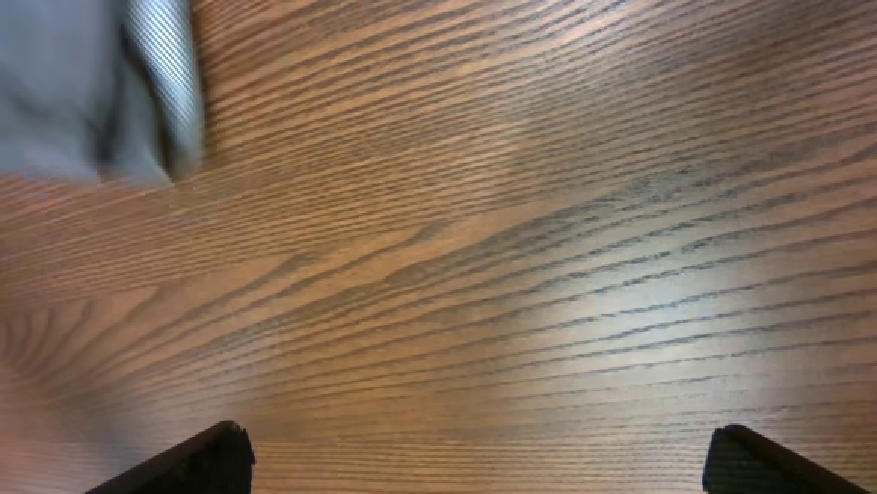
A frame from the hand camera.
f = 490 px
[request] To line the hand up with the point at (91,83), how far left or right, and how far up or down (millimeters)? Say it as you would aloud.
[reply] Left: one hundred seventy-nine millimetres; up: fifty-six millimetres.
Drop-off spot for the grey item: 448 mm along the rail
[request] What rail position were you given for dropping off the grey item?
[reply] The drop-off position is 448 mm along the rail.
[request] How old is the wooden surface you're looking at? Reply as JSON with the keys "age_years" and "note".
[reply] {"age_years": null, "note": "The age of the wooden surface can't be told from a photo."}
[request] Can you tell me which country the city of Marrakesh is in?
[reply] Marrakesh is in Morocco.
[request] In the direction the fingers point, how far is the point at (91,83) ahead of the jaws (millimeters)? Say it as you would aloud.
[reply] One hundred sixty-five millimetres.
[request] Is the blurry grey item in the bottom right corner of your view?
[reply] No, the blurry grey item is in the top left corner.
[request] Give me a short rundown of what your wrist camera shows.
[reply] Most of the view is a brown wooden surface with dark, wavy grain and a pale sheen of reflected light. A blurry grey item sits in the top left corner, and two dark tips, probably my gripper's, poke in along the bottom edge.
